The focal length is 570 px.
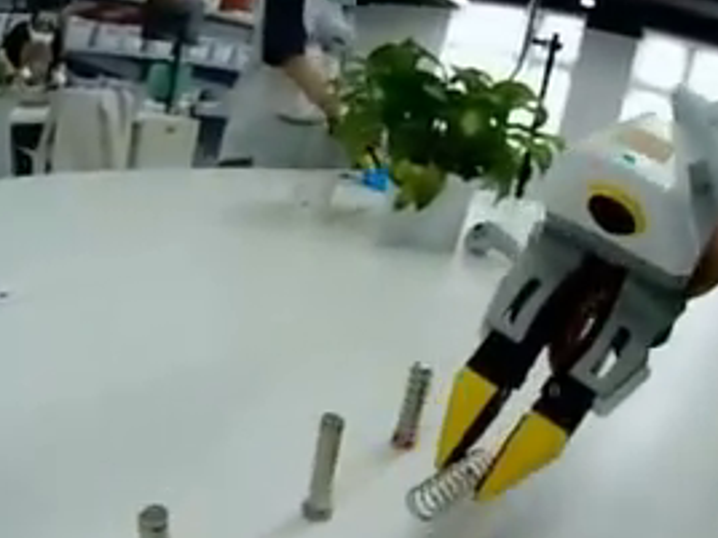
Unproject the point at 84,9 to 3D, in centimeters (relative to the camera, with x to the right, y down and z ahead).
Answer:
(-239.5, -226.5, 410.3)

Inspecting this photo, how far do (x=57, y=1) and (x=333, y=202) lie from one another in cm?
429.8

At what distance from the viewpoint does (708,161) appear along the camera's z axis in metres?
0.193

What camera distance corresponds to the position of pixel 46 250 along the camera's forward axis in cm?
59.0

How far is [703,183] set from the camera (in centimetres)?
19.6

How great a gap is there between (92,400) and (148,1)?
13.004 feet

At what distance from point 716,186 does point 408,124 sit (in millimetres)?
702

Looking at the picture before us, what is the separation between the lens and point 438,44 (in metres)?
5.411

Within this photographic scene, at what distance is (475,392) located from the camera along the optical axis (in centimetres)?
24.5

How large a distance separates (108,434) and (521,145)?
2.596ft

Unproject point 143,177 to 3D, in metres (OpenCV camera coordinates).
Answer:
(-0.450, -0.196, 1.113)

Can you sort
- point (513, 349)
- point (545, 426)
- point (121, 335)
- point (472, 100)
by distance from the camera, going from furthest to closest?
point (472, 100) > point (121, 335) > point (513, 349) > point (545, 426)

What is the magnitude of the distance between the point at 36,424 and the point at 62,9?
491.9 cm

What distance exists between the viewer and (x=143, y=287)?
1.750ft

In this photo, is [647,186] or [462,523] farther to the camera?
[462,523]

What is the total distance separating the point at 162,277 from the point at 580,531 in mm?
466

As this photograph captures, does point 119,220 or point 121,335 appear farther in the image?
point 119,220

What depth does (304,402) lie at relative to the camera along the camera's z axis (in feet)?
1.254

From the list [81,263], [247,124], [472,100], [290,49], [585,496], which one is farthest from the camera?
[247,124]

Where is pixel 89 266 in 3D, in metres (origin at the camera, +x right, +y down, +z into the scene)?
(-0.293, -0.010, 0.569)

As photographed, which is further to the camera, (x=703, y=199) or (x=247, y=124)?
(x=247, y=124)

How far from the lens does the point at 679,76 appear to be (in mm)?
4319

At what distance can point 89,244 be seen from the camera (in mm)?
635
